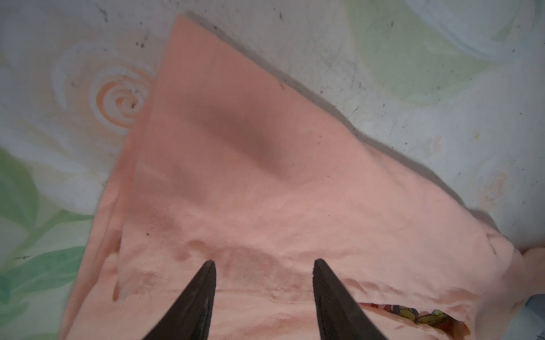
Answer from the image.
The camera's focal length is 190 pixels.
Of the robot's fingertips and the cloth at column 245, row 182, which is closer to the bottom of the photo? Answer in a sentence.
The robot's fingertips are nearer the bottom of the photo than the cloth at column 245, row 182.
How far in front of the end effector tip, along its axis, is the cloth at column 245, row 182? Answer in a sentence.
The remaining forward travel before the fingers are even with the cloth at column 245, row 182 is 4.9 cm.
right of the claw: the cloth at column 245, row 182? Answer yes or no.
no
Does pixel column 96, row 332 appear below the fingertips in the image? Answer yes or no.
Yes.
